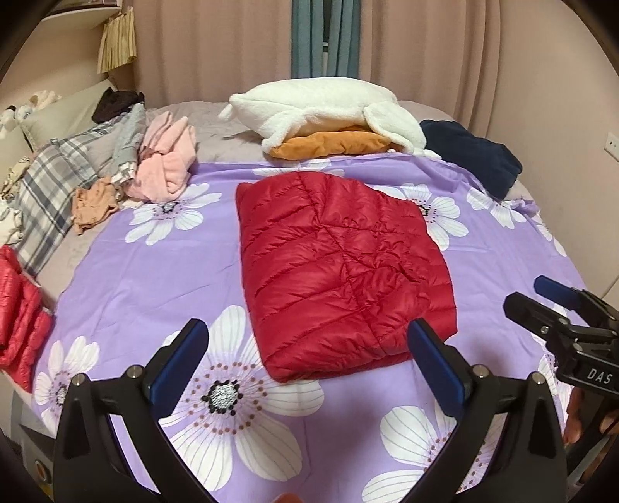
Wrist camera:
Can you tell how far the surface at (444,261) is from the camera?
about 12.3 inches
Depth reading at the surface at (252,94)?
about 19.2 inches
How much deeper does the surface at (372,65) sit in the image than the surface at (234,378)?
about 27.6 inches
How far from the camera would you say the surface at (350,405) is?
about 9.1 inches
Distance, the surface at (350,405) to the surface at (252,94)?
about 25.8 inches
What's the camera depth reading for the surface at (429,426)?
about 7.9 inches
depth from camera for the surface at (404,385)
about 9.6 inches
